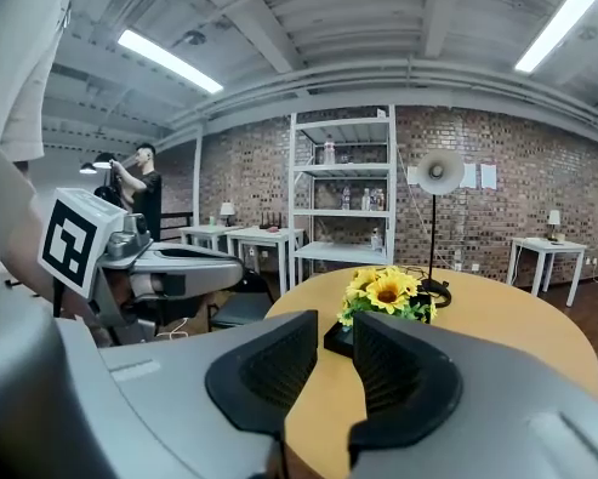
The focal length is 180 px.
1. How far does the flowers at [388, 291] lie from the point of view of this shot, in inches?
approx. 13.4 in
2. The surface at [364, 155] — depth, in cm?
approx. 192.1 cm
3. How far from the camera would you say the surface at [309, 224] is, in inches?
approx. 90.7 in
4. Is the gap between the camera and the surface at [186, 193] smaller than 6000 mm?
yes
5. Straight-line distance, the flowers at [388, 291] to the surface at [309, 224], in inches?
approx. 78.1 in
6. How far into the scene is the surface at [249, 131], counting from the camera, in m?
approx. 2.544 m
